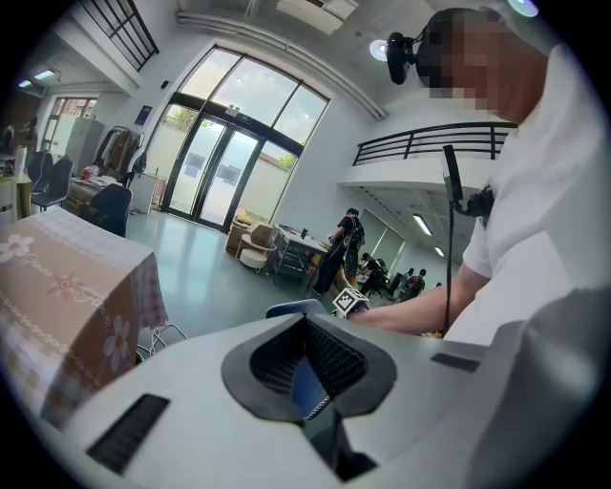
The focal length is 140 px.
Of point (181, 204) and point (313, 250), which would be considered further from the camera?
point (181, 204)

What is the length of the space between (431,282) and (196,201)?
26.421 ft

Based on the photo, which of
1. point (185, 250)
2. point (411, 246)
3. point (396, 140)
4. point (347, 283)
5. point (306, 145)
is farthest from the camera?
point (411, 246)

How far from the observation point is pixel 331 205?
3874 mm

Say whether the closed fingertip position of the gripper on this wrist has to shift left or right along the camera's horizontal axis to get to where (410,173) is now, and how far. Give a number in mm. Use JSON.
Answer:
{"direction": "right", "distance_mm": 1753}

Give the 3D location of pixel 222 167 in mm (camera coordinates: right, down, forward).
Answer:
(-1916, -1799, 2885)

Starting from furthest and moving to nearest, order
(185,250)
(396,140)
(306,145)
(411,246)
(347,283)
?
(411,246)
(347,283)
(306,145)
(396,140)
(185,250)

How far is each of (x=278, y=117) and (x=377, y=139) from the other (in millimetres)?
2549

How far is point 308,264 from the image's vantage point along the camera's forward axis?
2785mm

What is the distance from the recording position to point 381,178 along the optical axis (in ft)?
8.105

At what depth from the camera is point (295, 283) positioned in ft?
8.657

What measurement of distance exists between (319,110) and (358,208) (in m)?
3.083

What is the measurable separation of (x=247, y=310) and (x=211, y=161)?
10.863 ft

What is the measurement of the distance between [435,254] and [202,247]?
739.4 centimetres

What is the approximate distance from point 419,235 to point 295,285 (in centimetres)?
553.2

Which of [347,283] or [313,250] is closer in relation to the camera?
[313,250]

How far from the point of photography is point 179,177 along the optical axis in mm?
2543

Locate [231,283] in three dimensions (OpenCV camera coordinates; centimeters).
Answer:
(-96.2, 51.2, 174.3)

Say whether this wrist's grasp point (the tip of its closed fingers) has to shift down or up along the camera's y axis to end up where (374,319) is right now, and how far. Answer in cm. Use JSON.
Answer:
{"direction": "down", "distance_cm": 16.0}

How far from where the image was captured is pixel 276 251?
2.585 meters

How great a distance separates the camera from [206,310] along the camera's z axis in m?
1.139

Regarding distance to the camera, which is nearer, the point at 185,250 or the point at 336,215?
the point at 185,250

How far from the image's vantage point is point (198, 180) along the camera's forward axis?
9.043ft

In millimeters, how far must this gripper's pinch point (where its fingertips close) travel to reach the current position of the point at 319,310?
478

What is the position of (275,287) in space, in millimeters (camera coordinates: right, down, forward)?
(-455, 678, 2158)

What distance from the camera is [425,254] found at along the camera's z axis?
498.0cm

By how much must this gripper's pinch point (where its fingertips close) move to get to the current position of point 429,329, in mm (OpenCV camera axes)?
(308, 163, 158)
